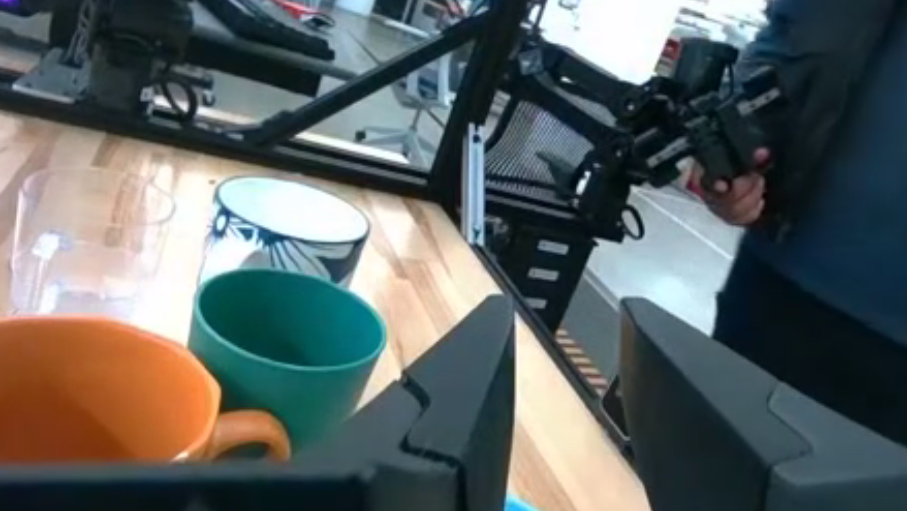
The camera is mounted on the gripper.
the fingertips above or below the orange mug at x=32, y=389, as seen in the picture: Above.
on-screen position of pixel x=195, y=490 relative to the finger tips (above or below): Below.
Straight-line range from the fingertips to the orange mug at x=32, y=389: 22.3 centimeters.
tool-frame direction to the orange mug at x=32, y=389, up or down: Down.
